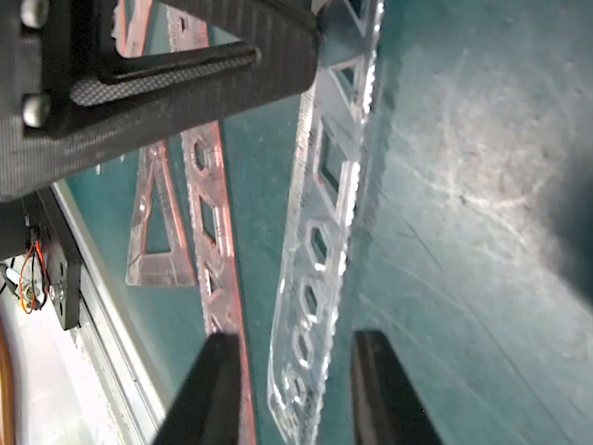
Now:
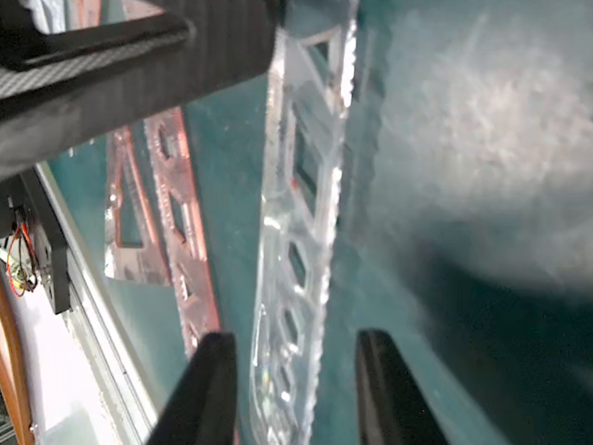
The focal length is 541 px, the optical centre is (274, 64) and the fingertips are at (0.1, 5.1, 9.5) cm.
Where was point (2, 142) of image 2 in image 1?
[116, 130]
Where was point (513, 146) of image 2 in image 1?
[486, 140]
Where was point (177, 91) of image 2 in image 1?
[244, 100]
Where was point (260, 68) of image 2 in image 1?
[305, 85]
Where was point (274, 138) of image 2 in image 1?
[303, 144]
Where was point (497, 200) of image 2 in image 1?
[475, 180]
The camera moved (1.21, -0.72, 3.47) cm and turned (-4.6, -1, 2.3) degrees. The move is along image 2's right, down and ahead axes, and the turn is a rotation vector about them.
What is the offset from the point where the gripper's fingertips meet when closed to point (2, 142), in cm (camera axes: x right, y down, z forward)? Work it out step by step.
Match in image 1: (116, 130)
Lens distortion: small
Corrected for the turn = (116, 130) rotated by (4.6, 1, -2.3) degrees = (129, 92)
Shift in x = 129 - 2 = 127 px
Pixels from centre = 129 - 274 = -145 px
Depth = (focal length * move right - pixels from centre * move ahead) / shift = (541 * 1.21 - (-145) * 3.47) / 127 = (654.61 - (-503.15)) / 127 = 1157.76 / 127 = 9.1 cm
Right of the camera = (x - centre x) * depth / focal length = (2 - 274) * 9.1 / 541 = -4.6 cm
Down from the camera = (y - centre y) * depth / focal length = (142 - 64) * 9.1 / 541 = 1.3 cm
From the fingertips = (right, down, depth) - fingertips = (-4.6, 1.3, 9.1) - (0.1, 5.1, 9.5) = (-4.7, -3.8, -0.4) cm
Is that point where the fingertips would close? no
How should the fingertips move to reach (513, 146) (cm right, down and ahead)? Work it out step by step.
Match in image 1: (486, 140)
Lens distortion: small
Corrected for the turn = (486, 140) rotated by (4.6, 1, -2.3) degrees = (497, 88)
Shift in y = 88 - 146 = -58 px
Pixels from centre = 88 - 64 = 24 px
Depth = (focal length * move down - pixels from centre * move ahead) / shift = (541 * (-0.72) - 24 * 3.47) / (-58) = (-389.52 - 83.28) / (-58) = -472.8 / (-58) = 8.2 cm
Right of the camera = (x - centre x) * depth / focal length = (513 - 274) * 8.2 / 541 = 3.6 cm
Down from the camera = (y - centre y) * depth / focal length = (146 - 64) * 8.2 / 541 = 1.2 cm
From the fingertips = (right, down, depth) - fingertips = (3.6, 1.2, 8.2) - (0.1, 5.1, 9.5) = (3.5, -3.9, -1.3) cm
Is that point where the fingertips would close? no
